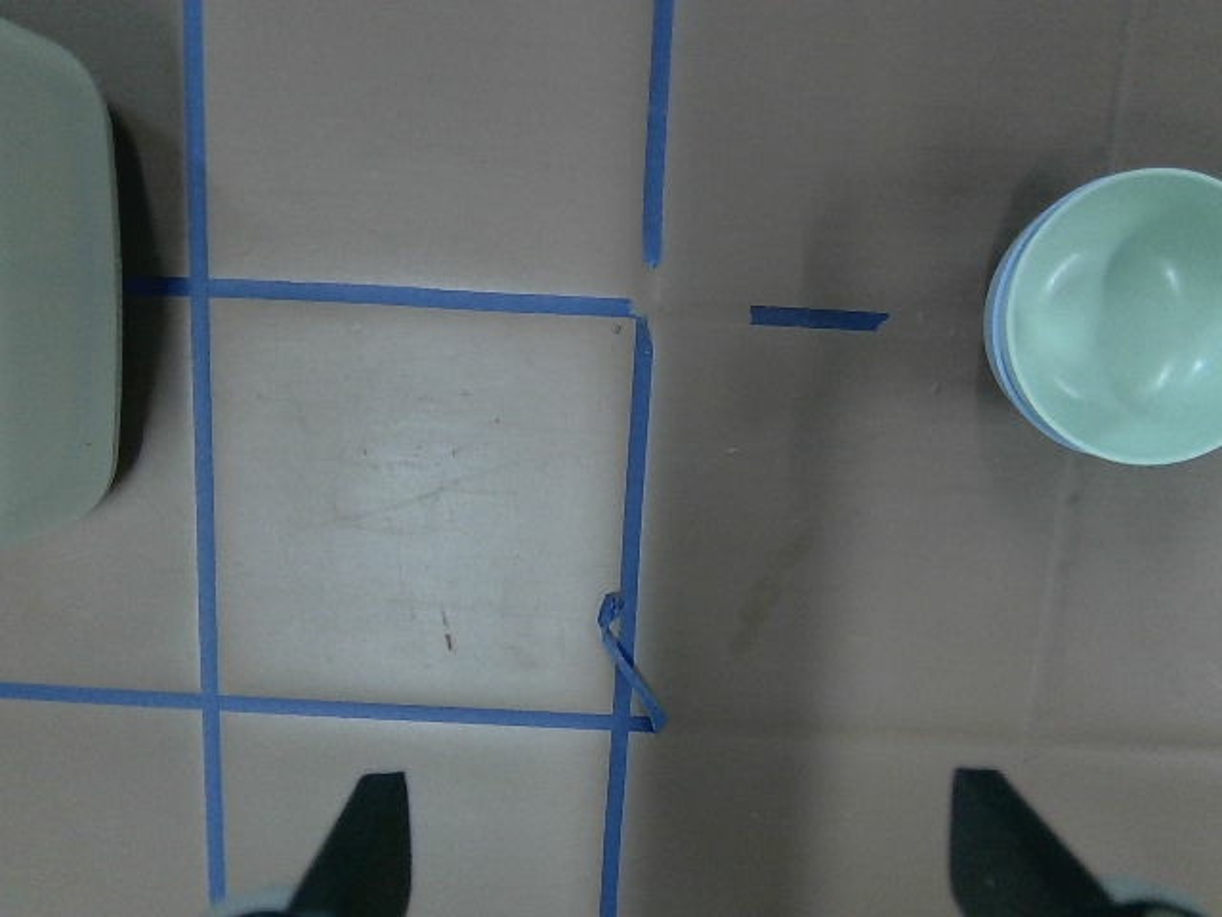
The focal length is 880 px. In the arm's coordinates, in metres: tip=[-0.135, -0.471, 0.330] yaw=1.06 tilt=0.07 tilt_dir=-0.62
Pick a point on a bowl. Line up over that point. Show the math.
Bowl: at (1104, 291)
Where the gripper would land: (643, 460)
Gap right in the image ≈ 0.240 m
Gap up in the image ≈ 0.089 m
Image right, in the arm's axes = (cos(yaw), sin(yaw)) = (cos(1.06), sin(1.06)) = (0.489, 0.872)
Image up, in the arm's axes = (-sin(yaw), cos(yaw)) = (-0.872, 0.489)
Move = gap right * image right + gap up * image up = 0.240 * (0.489, 0.872) + 0.089 * (-0.872, 0.489) = (0.040, 0.253) m
Goal = tip + move = (-0.135, -0.471) + (0.040, 0.253) = (-0.095, -0.218) m
Distance to move = sqrt(0.040^2 + 0.253^2) = 0.256 m
Lined up already (within 0.02 m)? 0.256 >= 0.02, so no
